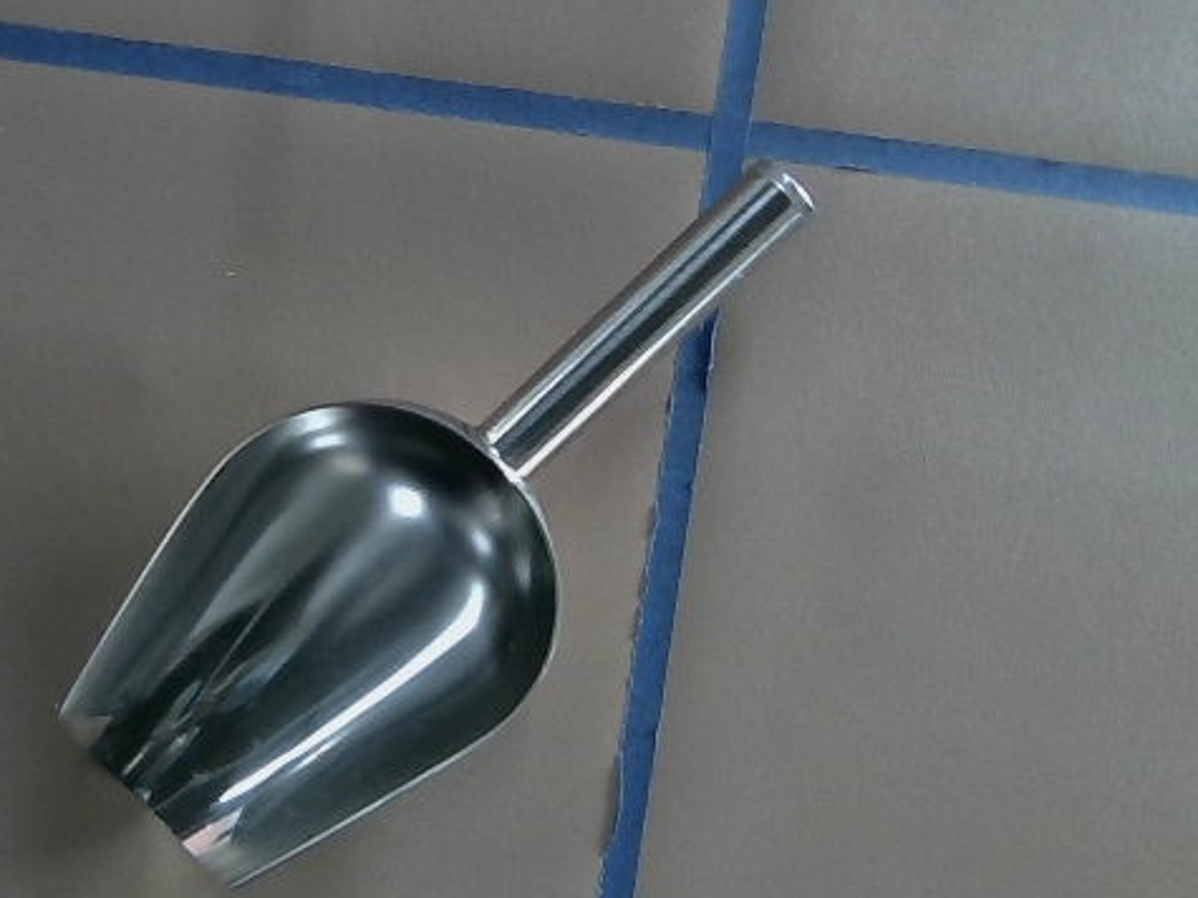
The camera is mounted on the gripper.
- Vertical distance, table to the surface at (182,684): 1 inch
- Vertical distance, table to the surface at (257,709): 1 inch
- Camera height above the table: 13 inches
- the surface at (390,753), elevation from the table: 1 inch
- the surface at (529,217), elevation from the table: 0 inches
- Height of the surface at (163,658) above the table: 1 inch
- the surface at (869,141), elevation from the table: 0 inches
